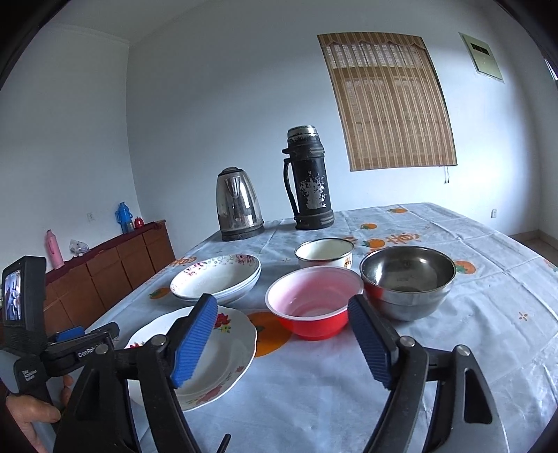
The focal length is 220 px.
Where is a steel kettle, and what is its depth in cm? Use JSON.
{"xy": [239, 213], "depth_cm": 71.7}
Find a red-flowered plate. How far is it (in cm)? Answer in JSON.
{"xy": [229, 351], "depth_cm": 22.0}
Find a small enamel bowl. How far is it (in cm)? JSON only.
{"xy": [330, 250], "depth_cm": 41.1}
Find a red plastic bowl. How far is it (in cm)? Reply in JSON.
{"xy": [309, 299], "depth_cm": 29.0}
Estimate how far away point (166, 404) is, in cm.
4.2
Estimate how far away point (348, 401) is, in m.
0.139
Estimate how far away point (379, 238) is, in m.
0.494
